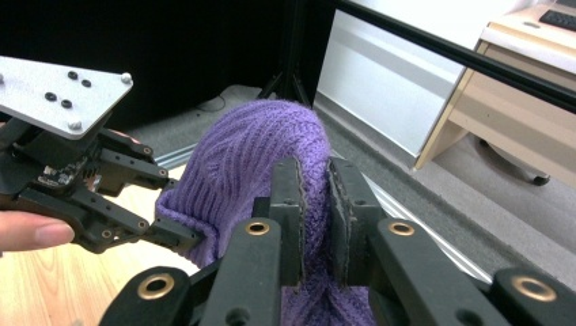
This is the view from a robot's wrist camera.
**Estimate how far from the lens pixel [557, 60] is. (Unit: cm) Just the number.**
91.5

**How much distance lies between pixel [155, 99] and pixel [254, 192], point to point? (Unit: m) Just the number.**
1.531

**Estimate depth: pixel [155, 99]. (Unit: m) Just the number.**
1.492

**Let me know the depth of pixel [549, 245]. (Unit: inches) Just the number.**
48.6

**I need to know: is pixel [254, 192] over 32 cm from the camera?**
no

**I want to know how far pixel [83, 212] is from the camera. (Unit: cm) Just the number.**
17.5

